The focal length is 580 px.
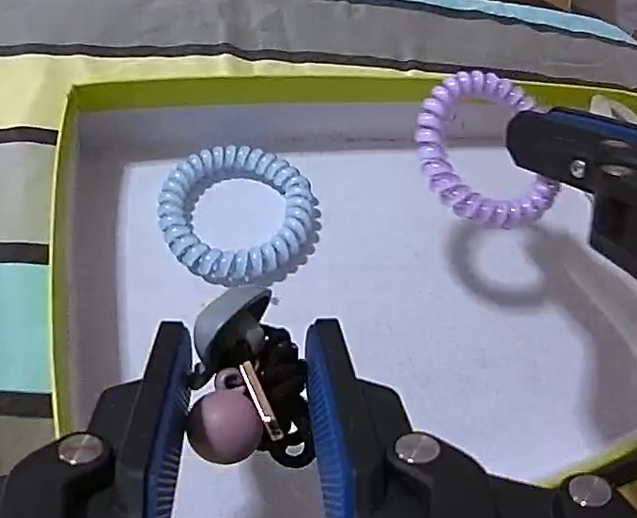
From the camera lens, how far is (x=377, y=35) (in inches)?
11.06

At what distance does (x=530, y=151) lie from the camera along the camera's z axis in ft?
0.545

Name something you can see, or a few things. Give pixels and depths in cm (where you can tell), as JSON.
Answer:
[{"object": "mauve bead", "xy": [222, 429], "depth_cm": 10.6}, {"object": "blue coil tie", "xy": [238, 212]}, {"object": "tray", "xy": [64, 220], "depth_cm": 15.6}]

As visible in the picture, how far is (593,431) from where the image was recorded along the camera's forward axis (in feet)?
0.627

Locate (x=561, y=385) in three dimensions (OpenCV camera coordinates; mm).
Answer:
(90, 48, 198)

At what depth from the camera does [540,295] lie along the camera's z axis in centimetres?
21.7

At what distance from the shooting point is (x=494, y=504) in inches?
2.94

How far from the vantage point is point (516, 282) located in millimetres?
217

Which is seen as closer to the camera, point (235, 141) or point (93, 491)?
point (93, 491)

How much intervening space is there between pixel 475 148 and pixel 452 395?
0.116 m

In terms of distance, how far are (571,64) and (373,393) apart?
298 mm

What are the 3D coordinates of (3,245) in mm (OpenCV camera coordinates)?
(-104, -2, 172)

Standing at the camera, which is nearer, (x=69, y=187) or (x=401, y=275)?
(x=69, y=187)

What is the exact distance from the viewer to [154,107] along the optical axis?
0.192m

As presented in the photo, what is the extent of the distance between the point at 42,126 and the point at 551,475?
8.70 inches

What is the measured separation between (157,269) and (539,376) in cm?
14.0

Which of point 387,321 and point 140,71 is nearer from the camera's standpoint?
point 387,321

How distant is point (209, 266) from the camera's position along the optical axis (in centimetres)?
18.1
